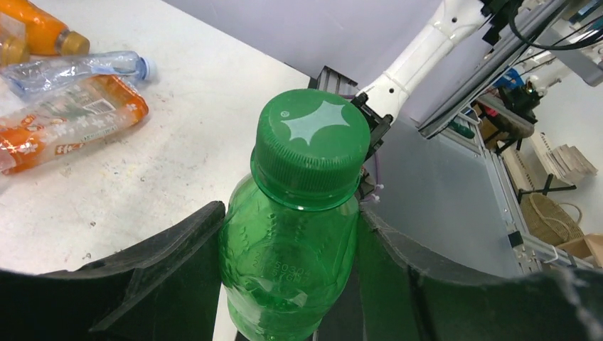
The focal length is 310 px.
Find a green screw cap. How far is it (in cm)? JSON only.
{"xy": [313, 138], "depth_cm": 7.1}
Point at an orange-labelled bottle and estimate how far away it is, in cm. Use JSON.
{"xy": [25, 21], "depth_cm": 39.6}
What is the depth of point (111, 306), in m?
0.06
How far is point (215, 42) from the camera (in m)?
0.62
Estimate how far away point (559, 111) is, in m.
2.35
